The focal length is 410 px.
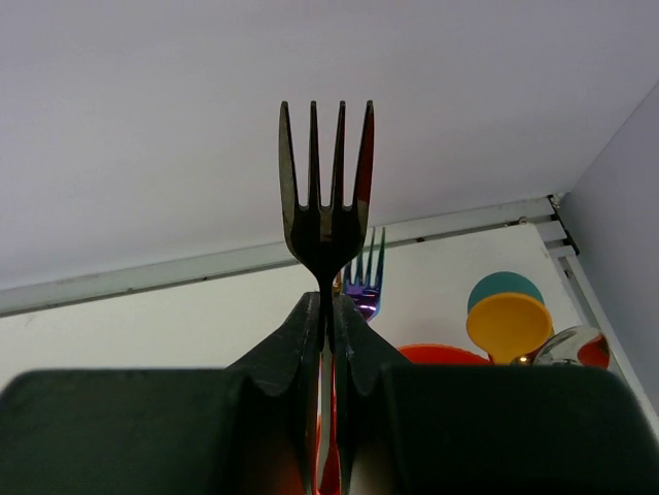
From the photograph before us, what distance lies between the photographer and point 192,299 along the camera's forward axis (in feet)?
1.226

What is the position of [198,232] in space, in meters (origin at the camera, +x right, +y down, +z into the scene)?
(-0.116, -0.012, 0.370)

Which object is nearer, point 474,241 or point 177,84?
point 177,84

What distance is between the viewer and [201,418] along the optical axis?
35 mm

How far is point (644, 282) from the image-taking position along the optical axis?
0.345 metres

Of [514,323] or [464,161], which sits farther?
[464,161]

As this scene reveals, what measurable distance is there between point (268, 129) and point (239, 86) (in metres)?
0.040

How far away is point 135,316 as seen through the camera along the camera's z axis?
0.369 m

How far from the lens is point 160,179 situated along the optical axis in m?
0.303

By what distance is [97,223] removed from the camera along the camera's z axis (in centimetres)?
33.4

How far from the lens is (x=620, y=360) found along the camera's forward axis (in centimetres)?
35.9

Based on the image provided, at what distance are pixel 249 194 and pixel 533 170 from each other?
264mm

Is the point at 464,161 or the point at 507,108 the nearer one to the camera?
the point at 507,108

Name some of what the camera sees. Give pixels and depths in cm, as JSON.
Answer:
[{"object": "purple fork", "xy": [362, 284], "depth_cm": 22.1}, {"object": "metallic spoon", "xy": [571, 345], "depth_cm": 19.5}, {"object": "yellow spoon", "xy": [510, 323], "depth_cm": 20.2}, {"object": "teal spoon", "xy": [505, 288], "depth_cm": 20.4}, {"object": "dark metallic fork", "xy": [326, 241], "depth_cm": 13.5}]

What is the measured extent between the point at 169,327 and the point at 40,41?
23.8 cm

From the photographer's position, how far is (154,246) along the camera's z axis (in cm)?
37.8

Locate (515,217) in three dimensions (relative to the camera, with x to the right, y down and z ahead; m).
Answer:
(0.196, -0.030, 0.417)

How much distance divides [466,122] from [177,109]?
0.207 metres
